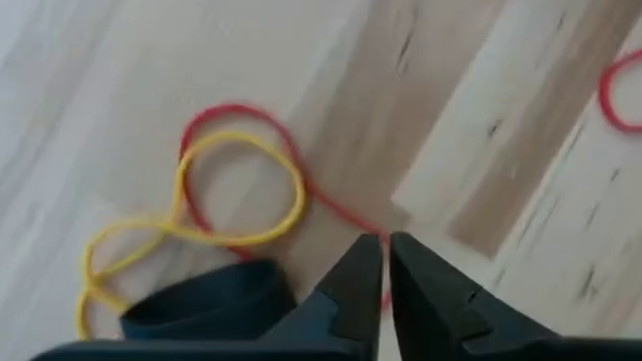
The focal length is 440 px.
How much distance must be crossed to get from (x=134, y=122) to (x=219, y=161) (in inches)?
1.20

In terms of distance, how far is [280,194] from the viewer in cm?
15.1

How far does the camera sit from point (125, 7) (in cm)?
14.5

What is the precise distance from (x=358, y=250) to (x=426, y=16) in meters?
0.094

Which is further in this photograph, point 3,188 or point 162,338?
point 3,188

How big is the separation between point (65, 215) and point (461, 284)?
134mm

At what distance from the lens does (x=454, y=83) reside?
0.489 ft

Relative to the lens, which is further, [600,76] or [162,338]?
[600,76]

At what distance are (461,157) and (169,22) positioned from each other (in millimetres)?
108

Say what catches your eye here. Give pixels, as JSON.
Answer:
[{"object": "wide black band", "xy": [206, 299]}, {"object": "red rubber band", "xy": [227, 112]}, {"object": "yellow band", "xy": [238, 188]}]

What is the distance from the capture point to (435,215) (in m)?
0.153

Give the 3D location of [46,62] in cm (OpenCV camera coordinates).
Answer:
(-8.8, -3.8, 14.6)

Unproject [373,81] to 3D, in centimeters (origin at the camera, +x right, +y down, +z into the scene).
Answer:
(1.8, -3.4, 14.9)

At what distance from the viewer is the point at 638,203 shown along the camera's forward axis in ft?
0.506

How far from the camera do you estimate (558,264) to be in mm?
156

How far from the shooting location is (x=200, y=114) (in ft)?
0.487

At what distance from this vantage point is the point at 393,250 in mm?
93

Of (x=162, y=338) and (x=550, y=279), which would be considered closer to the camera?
(x=162, y=338)
